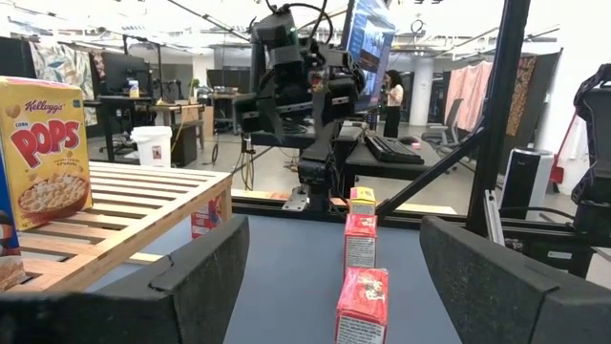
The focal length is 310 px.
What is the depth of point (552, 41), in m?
3.770
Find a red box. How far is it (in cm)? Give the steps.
Location: (361, 324)
Edge pixels: (338, 305), (387, 307)
Apparent size = √((387 - 338)² + (307 - 305)²) = 49 px
Actual size ≈ 4.1 cm
Distance from the camera = focal length · actual size / apparent size = 310 · 4.1 / 49 = 25.9 cm
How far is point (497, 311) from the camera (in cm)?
7.0
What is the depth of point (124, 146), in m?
4.258
